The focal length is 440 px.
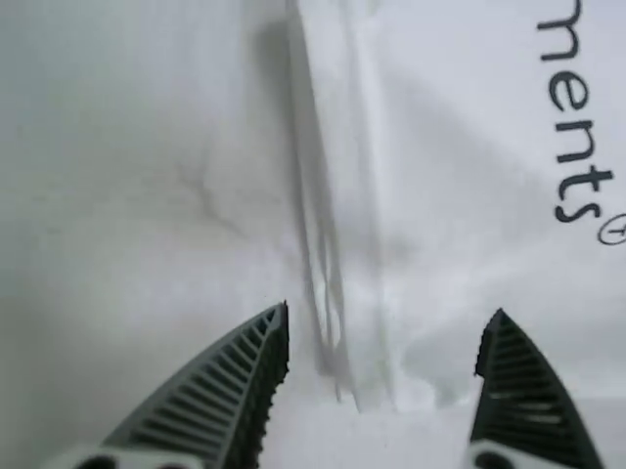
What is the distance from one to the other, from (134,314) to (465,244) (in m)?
0.124

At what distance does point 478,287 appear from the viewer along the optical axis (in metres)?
0.157

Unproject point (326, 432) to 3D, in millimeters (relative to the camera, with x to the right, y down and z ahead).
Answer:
(5, 79, 177)

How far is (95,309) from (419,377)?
126 mm

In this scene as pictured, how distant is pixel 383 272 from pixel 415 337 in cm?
2.8

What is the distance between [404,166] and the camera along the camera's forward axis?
0.148m

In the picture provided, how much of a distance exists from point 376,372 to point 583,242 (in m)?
0.086

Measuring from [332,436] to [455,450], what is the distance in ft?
0.161

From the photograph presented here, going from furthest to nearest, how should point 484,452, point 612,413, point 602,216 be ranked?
point 612,413 → point 602,216 → point 484,452

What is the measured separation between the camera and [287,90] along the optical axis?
0.144m

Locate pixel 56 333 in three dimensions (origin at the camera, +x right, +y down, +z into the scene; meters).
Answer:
(-0.100, 0.039, 0.172)

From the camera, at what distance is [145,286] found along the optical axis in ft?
0.541

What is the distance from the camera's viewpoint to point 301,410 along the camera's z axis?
175 millimetres

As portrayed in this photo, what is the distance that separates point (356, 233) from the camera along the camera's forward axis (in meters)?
0.154

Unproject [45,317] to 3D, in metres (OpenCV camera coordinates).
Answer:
(-0.103, 0.032, 0.170)

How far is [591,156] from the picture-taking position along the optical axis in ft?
0.470

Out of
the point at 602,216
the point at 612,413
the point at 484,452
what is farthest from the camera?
the point at 612,413

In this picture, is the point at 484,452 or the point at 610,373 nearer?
the point at 484,452

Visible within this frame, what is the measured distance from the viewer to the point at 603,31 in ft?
0.441

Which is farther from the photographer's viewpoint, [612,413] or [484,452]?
[612,413]

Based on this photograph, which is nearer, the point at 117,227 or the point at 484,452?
the point at 484,452

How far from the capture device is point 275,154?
150 millimetres

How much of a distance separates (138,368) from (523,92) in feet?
0.559
